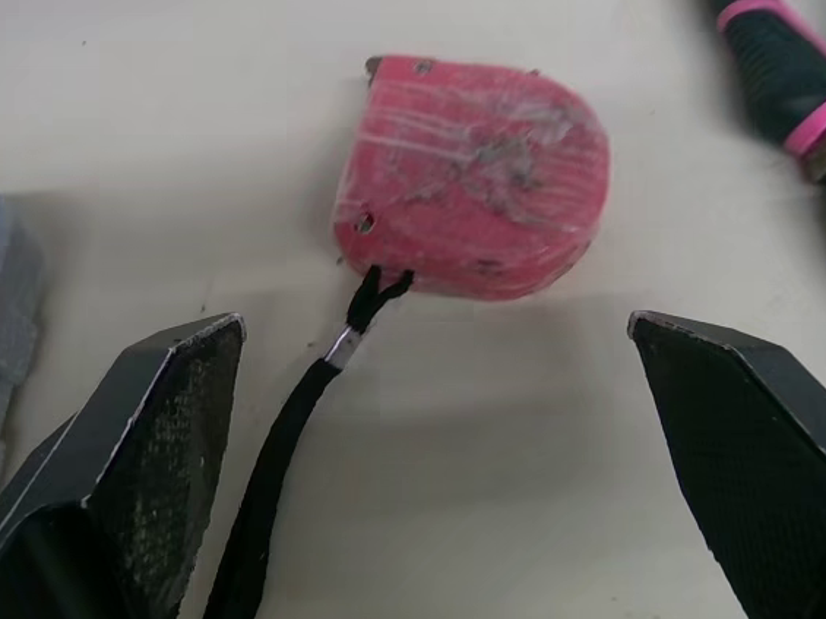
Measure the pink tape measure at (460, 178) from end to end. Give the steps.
Real span ~ 5.4 cm
Edge pixels: (347, 163), (605, 198)
Span in pixels = sqrt((605 - 347)**2 + (198 - 163)**2) = 260 px
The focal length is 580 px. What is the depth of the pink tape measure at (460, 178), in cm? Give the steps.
Depth = focal length * real span / span in pixels = 580 * 5.4 / 260 = 12.0 cm
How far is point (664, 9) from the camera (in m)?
0.166
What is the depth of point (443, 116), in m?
0.128
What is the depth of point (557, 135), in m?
0.124
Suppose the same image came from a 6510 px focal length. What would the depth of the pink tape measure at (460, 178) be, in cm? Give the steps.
Depth = focal length * real span / span in pixels = 6510 * 5.4 / 260 = 135.2 cm
